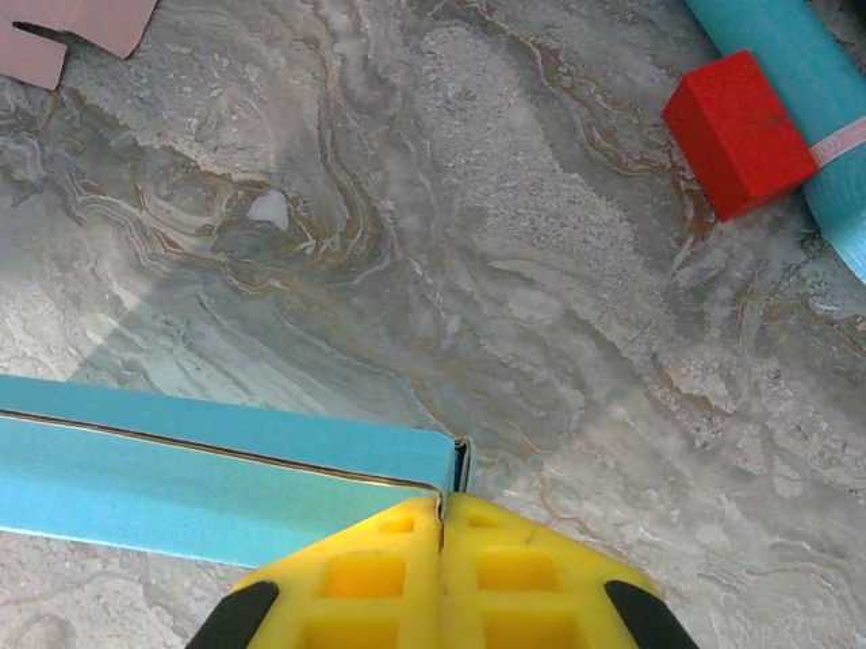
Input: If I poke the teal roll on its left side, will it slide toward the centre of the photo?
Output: no
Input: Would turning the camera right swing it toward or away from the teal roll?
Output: toward
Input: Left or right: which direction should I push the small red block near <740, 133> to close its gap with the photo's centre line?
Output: left
